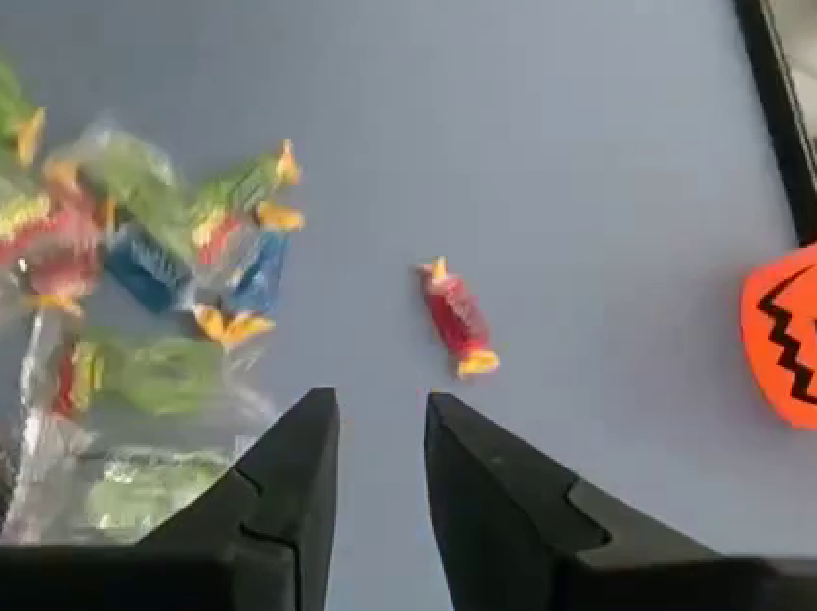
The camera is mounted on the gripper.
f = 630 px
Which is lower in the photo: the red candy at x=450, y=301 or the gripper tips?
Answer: the gripper tips
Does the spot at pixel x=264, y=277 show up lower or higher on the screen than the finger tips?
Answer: higher
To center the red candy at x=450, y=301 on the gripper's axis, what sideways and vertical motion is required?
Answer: 4.0 centimetres to the right and 3.4 centimetres down
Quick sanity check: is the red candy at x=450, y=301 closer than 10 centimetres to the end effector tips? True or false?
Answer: false
